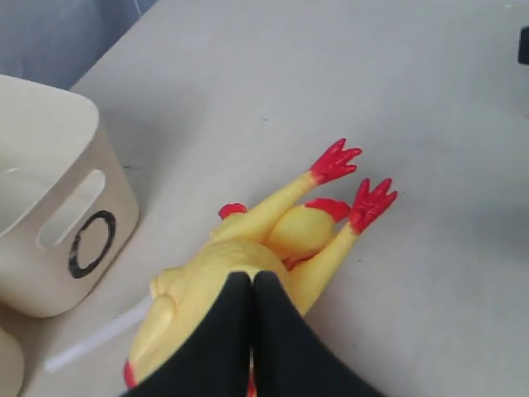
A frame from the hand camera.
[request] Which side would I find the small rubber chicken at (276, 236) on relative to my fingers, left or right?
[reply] Right for the small rubber chicken at (276, 236).
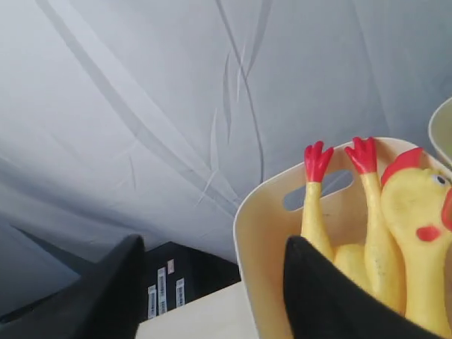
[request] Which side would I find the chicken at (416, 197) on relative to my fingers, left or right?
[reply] Right for the chicken at (416, 197).
